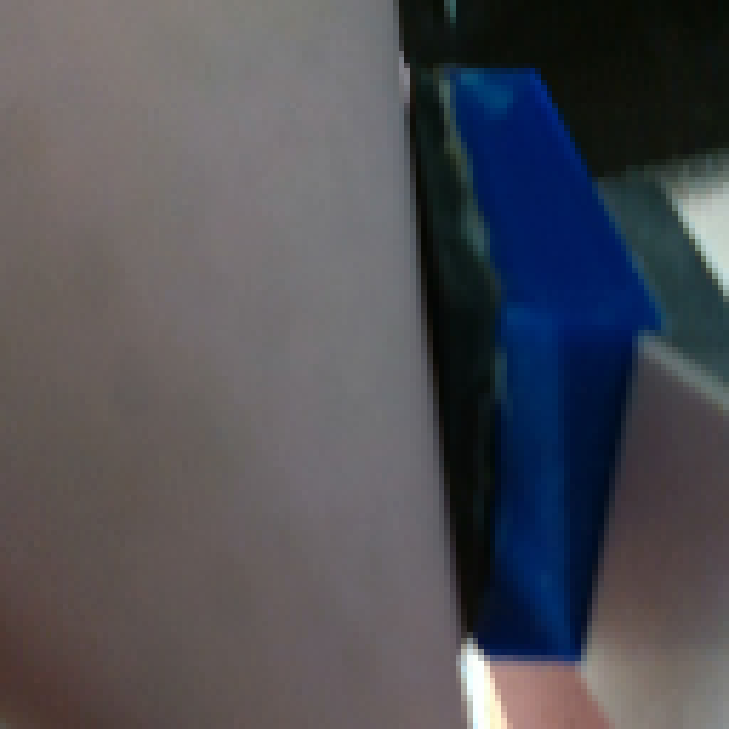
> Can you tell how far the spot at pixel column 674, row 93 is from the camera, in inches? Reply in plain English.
The camera sees the spot at pixel column 674, row 93 at a depth of 23.2 inches.
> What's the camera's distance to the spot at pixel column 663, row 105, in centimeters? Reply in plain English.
The spot at pixel column 663, row 105 lies at roughly 59.2 centimeters from the camera.
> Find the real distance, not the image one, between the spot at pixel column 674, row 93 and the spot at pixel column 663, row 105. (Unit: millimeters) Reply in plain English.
The real-world distance between the spot at pixel column 674, row 93 and the spot at pixel column 663, row 105 is approximately 11 millimeters.
